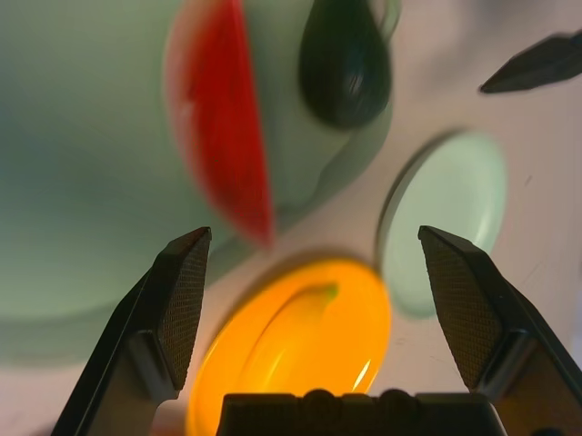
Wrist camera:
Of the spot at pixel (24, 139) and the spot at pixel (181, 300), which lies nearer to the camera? The spot at pixel (181, 300)
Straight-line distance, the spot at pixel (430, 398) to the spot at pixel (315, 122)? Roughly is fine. 234mm
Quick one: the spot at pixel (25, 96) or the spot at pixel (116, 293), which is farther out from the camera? The spot at pixel (116, 293)
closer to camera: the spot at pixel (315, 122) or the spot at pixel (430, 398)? The spot at pixel (430, 398)
